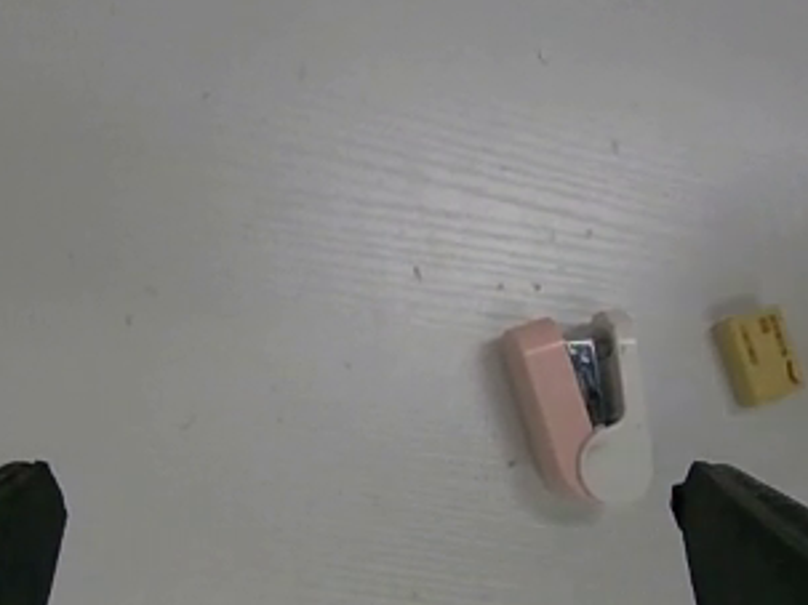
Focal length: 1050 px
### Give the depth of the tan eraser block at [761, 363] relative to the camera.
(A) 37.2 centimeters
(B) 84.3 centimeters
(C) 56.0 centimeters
A

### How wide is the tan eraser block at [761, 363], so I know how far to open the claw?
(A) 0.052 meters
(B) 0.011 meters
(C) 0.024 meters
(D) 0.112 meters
C

